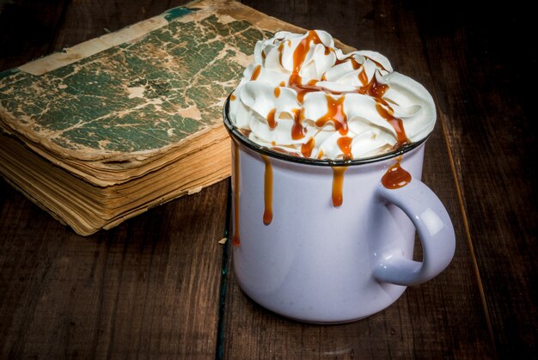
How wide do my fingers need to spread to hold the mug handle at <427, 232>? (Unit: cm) Width-wise, the mug handle at <427, 232> comes in at 3.5 cm.
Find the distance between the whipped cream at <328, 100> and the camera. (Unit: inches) The whipped cream at <328, 100> lies at roughly 18.4 in from the camera.
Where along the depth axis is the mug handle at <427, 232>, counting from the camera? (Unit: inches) The mug handle at <427, 232> lies at roughly 17.9 in from the camera.
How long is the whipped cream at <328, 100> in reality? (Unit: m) A ruler laid along the whipped cream at <328, 100> would read about 0.090 m.
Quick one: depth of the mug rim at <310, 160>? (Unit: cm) From the lens, the mug rim at <310, 160> is about 45.4 cm away.
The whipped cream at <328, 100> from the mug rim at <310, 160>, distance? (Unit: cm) In the real scene, the whipped cream at <328, 100> and the mug rim at <310, 160> are separated by 3.0 cm, point to point.
